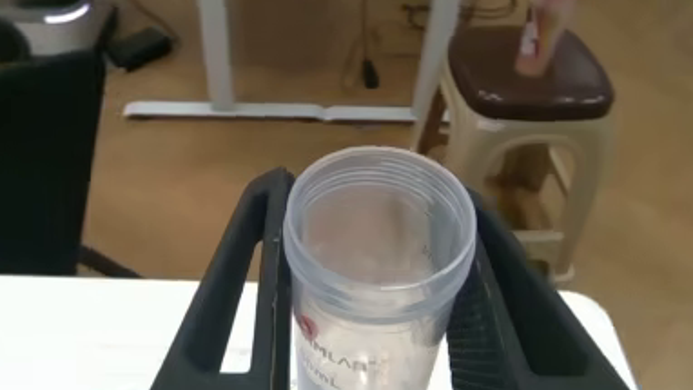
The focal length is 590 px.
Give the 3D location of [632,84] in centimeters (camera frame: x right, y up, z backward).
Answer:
(94.0, 36.3, -199.9)

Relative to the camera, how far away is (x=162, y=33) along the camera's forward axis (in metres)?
1.976

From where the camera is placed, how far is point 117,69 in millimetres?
1921

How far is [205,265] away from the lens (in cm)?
136.4

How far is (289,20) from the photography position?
219.4 cm

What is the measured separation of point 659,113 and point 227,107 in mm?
1333

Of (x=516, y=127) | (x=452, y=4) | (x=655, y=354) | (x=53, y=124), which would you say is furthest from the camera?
(x=452, y=4)

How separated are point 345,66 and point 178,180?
2.418 ft

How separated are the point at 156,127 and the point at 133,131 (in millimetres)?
68

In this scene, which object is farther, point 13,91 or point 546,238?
point 546,238

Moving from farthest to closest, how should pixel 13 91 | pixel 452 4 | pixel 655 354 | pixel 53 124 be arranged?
pixel 452 4
pixel 655 354
pixel 53 124
pixel 13 91

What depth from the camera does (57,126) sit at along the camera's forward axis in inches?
28.84

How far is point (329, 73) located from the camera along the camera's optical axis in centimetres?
196.7

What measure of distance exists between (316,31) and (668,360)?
1519mm

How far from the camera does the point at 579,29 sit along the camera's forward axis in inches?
88.02

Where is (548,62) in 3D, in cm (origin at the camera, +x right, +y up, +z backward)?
(37.7, 24.6, -113.2)

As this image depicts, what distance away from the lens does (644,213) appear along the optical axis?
157.4cm

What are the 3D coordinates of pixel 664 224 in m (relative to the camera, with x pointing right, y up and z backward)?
(0.817, -0.076, -1.545)

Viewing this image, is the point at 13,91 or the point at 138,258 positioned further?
the point at 138,258

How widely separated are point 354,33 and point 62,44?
98.3cm

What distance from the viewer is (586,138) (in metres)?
1.128

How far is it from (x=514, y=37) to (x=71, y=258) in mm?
938
